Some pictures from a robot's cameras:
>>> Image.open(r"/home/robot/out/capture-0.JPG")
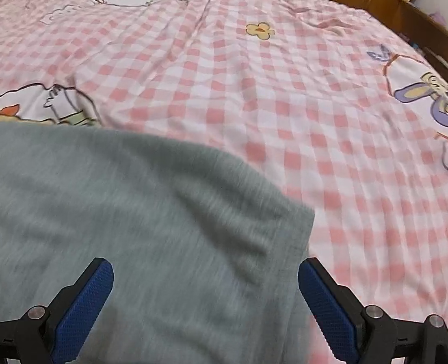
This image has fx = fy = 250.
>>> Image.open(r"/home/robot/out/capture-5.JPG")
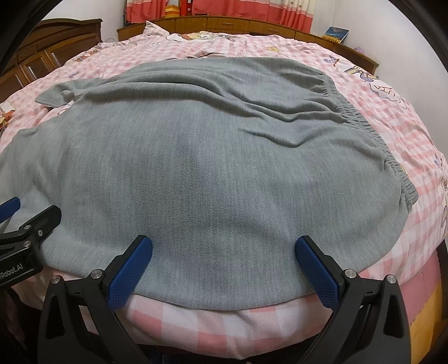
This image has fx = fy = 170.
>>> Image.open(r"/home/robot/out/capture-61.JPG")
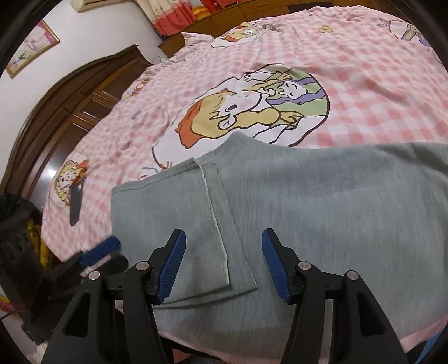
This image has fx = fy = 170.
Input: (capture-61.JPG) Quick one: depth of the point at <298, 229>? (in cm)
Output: 11.8 cm
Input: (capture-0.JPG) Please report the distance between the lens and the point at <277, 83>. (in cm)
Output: 28.3 cm
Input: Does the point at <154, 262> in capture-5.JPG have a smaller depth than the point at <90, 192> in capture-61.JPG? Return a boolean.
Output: true
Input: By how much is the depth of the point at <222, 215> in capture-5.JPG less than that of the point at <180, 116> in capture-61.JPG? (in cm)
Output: 27.5 cm
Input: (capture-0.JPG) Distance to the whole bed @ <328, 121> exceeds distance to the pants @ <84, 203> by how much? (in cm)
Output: 9.0 cm
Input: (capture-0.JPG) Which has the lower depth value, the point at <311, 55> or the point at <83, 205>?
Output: the point at <83, 205>
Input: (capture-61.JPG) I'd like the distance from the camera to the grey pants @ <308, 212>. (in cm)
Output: 12.0 cm
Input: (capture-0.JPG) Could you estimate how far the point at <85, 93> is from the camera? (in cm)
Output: 21.8 cm
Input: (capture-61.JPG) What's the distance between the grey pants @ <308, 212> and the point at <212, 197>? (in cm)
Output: 8.5 cm
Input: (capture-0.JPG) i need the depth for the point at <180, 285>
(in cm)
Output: 15.4 cm
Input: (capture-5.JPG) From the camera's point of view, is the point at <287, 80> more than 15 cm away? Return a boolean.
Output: true
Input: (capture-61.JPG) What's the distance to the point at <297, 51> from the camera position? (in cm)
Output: 26.7 cm
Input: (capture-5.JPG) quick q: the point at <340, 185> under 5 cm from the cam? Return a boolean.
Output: false
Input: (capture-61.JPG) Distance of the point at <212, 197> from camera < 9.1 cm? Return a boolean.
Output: false
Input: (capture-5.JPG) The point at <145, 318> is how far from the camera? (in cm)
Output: 6.7 cm
